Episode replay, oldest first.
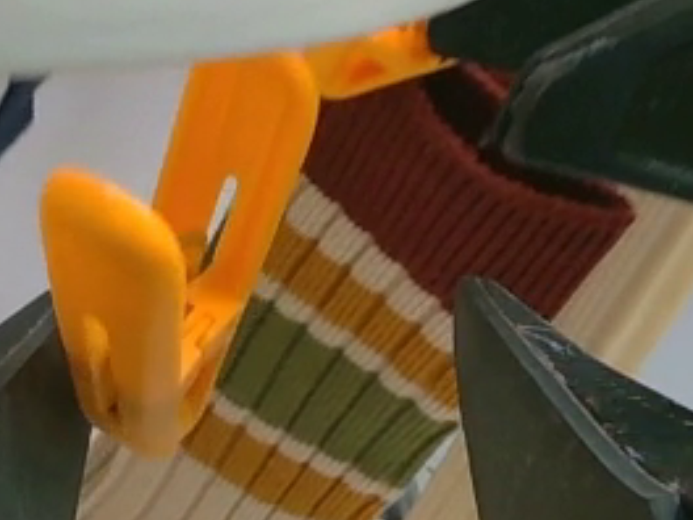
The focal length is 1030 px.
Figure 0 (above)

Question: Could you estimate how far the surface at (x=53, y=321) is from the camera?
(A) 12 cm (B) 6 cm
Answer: (A) 12 cm

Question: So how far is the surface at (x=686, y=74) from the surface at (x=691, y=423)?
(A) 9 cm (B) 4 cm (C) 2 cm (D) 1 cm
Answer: (B) 4 cm

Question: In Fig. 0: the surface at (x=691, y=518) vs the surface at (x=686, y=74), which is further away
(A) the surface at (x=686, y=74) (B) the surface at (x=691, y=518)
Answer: (A) the surface at (x=686, y=74)

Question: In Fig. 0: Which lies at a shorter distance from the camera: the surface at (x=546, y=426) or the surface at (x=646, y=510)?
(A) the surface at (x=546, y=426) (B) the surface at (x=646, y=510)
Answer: (B) the surface at (x=646, y=510)

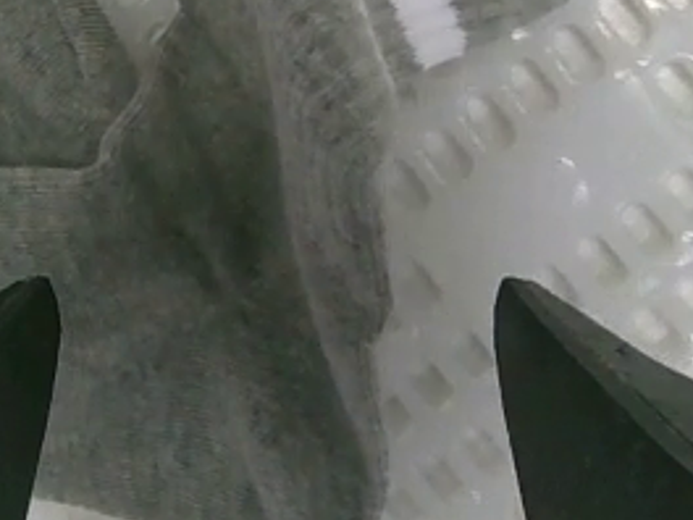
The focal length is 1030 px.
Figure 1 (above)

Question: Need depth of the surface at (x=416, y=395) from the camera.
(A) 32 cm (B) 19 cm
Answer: (B) 19 cm

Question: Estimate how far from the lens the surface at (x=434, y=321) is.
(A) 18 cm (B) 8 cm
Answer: (A) 18 cm

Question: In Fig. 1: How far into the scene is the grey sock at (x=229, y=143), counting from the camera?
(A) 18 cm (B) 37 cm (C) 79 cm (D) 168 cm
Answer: (A) 18 cm

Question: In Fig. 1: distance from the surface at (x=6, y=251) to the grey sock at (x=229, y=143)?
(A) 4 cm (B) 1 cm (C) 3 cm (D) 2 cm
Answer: (A) 4 cm

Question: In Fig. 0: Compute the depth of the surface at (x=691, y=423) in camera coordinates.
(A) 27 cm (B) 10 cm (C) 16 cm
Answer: (B) 10 cm

